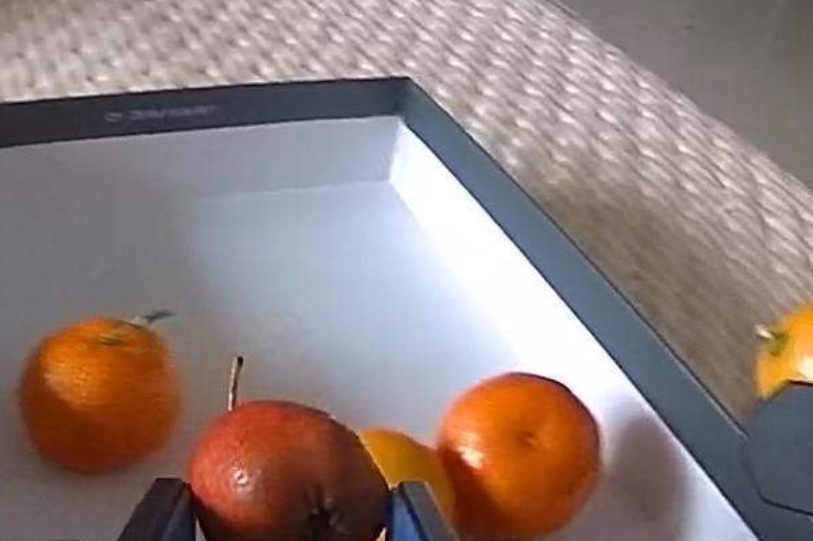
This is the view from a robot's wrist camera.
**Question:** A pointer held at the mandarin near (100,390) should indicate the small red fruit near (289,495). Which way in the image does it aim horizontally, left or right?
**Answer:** right

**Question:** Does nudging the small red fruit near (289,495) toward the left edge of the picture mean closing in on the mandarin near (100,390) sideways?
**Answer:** yes

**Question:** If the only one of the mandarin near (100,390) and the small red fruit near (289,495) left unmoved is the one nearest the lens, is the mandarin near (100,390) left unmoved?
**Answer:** no

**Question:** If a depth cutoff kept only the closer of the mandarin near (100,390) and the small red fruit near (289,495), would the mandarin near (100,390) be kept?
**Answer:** no

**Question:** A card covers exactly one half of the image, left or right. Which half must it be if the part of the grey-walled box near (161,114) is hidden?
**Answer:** left

